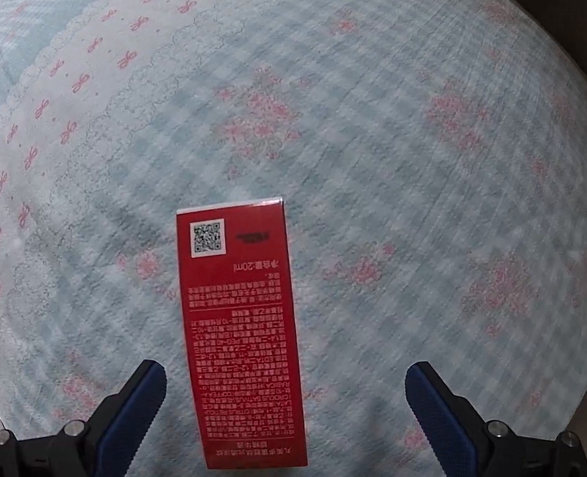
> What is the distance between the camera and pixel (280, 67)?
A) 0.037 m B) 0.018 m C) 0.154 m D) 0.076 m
C
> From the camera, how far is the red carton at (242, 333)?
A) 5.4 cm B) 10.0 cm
B
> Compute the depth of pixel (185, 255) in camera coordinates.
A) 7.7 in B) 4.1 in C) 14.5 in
B
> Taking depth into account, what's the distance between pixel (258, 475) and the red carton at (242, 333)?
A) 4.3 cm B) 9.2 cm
B
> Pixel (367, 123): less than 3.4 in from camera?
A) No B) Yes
A
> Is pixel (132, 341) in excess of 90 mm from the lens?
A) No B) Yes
B
